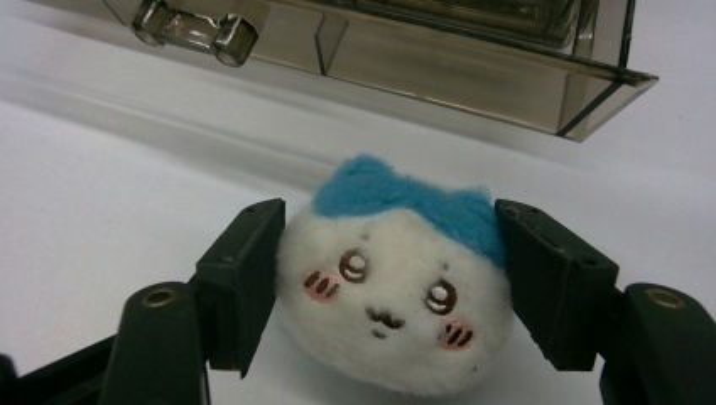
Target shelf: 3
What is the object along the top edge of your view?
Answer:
A smoky transparent plastic container or case
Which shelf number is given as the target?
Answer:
3
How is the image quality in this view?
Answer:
The picture is a little soft and grainy, but clear enough to make things out.
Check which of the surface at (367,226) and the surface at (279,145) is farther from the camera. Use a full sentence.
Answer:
Of the surface at (367,226) and the surface at (279,145), the camera is farther from the surface at (279,145).
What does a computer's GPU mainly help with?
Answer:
Rendering graphics
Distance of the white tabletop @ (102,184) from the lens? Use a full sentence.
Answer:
The white tabletop @ (102,184) has a depth from the camera of 140 mm.
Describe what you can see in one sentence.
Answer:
A small white and blue plush head with an embroidered face sits between two dark gripper fingers on a white surface, with a smoky transparent plastic object behind it.
